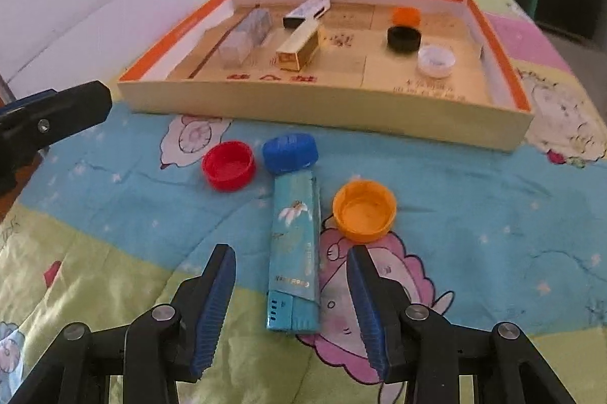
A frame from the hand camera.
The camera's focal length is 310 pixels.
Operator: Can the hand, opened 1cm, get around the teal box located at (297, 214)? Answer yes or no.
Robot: No
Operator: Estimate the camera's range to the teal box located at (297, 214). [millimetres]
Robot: About 148mm.
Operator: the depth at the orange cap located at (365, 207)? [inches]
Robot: It's 6.0in away.
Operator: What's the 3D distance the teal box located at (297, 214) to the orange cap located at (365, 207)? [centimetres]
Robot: Close to 3.4cm.
